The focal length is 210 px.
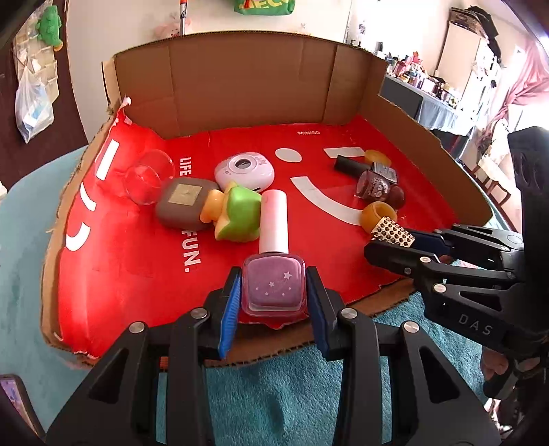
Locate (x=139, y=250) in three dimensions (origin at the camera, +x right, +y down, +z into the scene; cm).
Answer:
(-10.0, 2.3, 13.5)

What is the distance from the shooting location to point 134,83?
0.171 metres

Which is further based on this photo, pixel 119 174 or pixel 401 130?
pixel 401 130

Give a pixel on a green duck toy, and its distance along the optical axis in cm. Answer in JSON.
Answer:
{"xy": [240, 216], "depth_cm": 13.7}

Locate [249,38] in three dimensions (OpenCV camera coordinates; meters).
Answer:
(-0.026, -0.210, 0.178)

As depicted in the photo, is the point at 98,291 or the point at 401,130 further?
the point at 401,130

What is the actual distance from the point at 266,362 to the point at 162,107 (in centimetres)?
28.3

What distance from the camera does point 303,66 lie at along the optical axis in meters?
0.223

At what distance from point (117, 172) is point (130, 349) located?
17.0 cm

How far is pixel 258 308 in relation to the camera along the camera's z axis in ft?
0.332

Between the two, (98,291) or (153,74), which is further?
(153,74)

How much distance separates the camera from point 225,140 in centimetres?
25.0

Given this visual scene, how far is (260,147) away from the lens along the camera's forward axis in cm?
24.5

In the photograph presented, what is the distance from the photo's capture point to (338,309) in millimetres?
81

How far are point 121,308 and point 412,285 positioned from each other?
19.2 centimetres

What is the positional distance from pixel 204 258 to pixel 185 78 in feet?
0.683

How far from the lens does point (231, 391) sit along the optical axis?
9.4cm

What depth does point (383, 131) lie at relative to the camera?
264 mm
